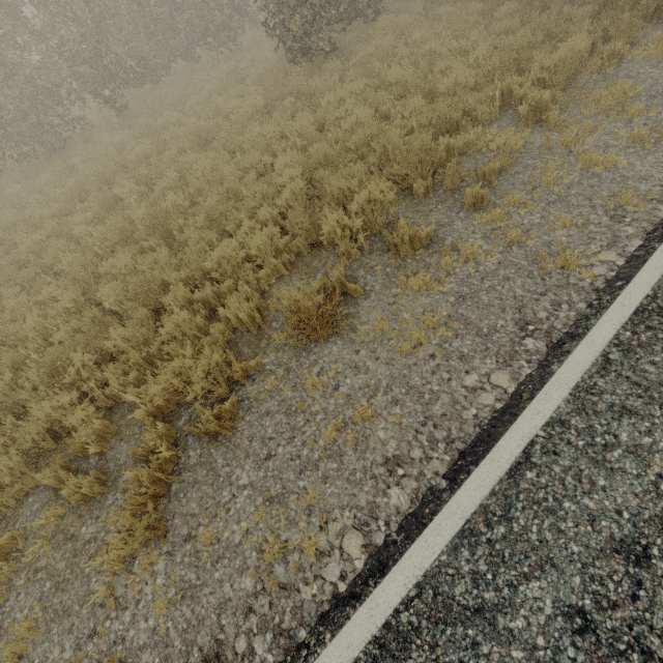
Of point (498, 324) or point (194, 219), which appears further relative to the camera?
point (194, 219)

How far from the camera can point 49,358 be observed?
459 centimetres

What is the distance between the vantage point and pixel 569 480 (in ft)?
7.93

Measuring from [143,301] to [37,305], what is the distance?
2.53 m

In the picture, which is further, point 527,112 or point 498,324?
point 527,112

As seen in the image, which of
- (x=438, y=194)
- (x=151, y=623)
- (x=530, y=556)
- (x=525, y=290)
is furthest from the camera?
(x=438, y=194)

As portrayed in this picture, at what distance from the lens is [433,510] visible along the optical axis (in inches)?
102

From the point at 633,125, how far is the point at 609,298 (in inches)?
144

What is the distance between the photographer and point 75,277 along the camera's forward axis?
6.47 m

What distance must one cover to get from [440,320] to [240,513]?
2.87m

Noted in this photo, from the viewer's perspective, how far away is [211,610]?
8.87 feet

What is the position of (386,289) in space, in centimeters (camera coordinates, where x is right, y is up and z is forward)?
(72, 55, 431)

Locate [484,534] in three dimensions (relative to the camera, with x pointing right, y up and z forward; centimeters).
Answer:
(110, -145, 238)

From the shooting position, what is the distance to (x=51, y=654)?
284 centimetres

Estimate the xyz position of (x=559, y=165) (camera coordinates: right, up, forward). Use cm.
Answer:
(332, 242, 482)

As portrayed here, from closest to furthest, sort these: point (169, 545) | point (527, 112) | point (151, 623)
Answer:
1. point (151, 623)
2. point (169, 545)
3. point (527, 112)

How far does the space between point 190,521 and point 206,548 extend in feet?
1.16

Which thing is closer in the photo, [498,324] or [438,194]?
[498,324]

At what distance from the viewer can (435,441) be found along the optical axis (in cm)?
299

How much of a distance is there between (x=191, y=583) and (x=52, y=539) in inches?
72.2

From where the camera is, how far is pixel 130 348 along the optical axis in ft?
15.3

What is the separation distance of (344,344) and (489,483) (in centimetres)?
203

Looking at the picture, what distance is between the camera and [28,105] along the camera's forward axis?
12.4m
